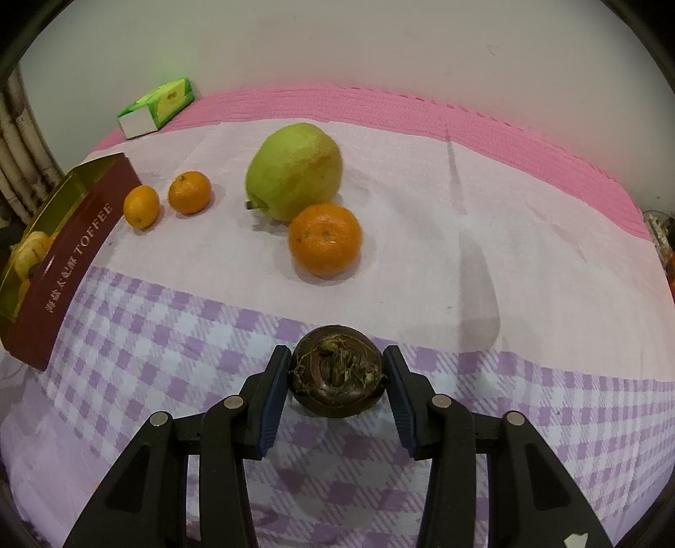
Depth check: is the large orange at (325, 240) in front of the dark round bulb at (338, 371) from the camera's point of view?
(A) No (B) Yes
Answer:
(A) No
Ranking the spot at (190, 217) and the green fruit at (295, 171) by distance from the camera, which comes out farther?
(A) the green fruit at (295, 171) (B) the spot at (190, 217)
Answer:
(B) the spot at (190, 217)
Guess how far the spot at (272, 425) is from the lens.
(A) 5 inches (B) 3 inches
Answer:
(B) 3 inches
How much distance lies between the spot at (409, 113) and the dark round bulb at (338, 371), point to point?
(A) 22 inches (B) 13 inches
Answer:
(B) 13 inches
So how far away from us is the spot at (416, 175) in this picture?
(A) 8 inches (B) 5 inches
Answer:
(A) 8 inches
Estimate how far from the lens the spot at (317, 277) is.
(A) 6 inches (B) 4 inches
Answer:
(A) 6 inches
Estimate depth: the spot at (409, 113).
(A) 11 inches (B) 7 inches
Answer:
(A) 11 inches
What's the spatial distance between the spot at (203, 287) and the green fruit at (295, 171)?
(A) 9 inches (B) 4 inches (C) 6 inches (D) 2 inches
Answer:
(B) 4 inches
